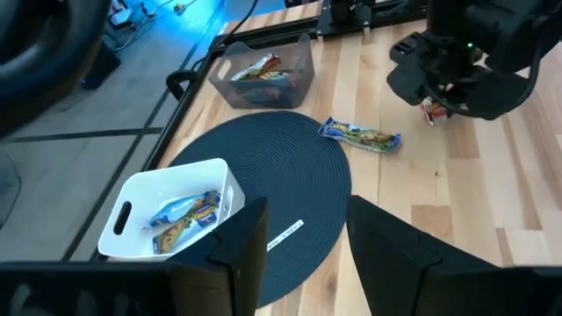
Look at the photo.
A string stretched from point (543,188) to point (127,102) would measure 292.6 centimeters.
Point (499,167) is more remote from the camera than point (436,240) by 30.5 centimeters.
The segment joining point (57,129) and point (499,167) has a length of 344.1 centimeters.
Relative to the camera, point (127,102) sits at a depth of 261.5 centimeters.
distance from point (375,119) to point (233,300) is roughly 47.4 centimeters
